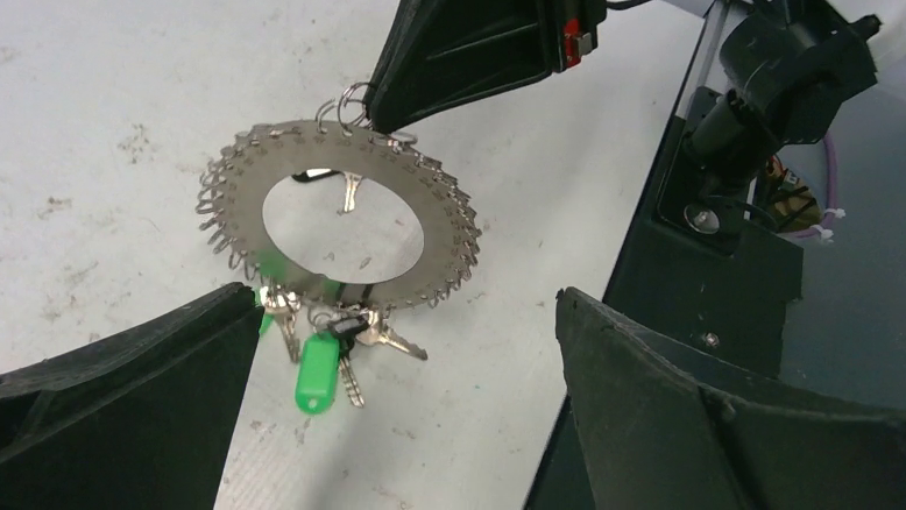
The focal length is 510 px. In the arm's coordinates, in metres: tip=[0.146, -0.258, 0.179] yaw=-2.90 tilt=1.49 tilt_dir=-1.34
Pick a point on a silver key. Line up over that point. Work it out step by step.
Silver key: pixel (381, 334)
Going straight down, the gripper lands at: (361, 431)
Offset right in the image ≈ 0.007 m
Offset up in the image ≈ 0.059 m
Image right, in the arm's axes = (cos(yaw), sin(yaw)) = (cos(-2.90), sin(-2.90)) = (-0.971, -0.239)
Image up, in the arm's axes = (-sin(yaw), cos(yaw)) = (0.239, -0.971)
Move = offset right × image right + offset up × image up = 0.007 × (-0.971, -0.239) + 0.059 × (0.239, -0.971) = (0.007, -0.059) m
New position = tip + move = (0.146, -0.258) + (0.007, -0.059) = (0.153, -0.317) m
Length of the move = √(0.007² + (-0.059)²) = 0.059 m
Lined up already (within 0.02 m)? 0.059 ≥ 0.02, so no
